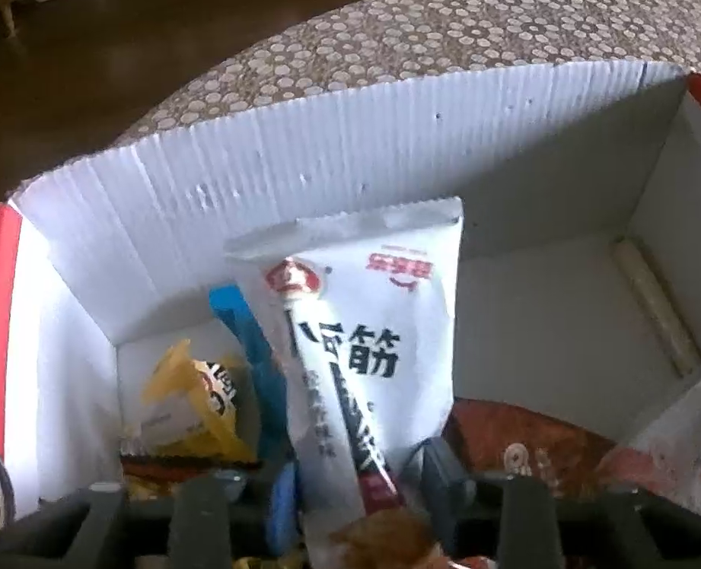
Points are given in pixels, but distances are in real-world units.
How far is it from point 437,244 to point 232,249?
5.8 cm

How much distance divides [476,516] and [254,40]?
1315mm

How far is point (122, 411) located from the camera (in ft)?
0.786

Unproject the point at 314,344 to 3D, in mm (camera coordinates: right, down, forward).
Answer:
(-9, 15, 141)

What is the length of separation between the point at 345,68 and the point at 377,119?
0.638 ft

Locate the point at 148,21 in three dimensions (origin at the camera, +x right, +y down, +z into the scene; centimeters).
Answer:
(-53.8, -70.4, 132.7)

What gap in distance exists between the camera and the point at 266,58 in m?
0.380

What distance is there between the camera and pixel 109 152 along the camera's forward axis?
17.7 centimetres

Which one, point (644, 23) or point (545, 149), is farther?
point (644, 23)

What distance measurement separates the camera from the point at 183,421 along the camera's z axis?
0.652 feet

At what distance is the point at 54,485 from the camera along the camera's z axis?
0.153 meters

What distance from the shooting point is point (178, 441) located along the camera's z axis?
0.644 ft

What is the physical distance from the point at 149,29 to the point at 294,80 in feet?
3.885

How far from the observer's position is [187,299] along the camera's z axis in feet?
0.800

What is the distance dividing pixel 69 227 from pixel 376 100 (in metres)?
0.120

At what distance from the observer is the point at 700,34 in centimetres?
40.1

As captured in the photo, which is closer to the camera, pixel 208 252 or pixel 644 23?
pixel 208 252

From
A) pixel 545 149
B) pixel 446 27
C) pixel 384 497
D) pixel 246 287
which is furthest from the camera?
pixel 446 27

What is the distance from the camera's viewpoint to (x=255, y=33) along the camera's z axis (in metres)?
1.250

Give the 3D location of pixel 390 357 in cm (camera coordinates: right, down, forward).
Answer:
(1.1, 1.9, 15.0)

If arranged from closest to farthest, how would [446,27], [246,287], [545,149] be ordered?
[246,287]
[545,149]
[446,27]

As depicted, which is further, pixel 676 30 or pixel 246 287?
pixel 676 30

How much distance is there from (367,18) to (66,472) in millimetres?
373
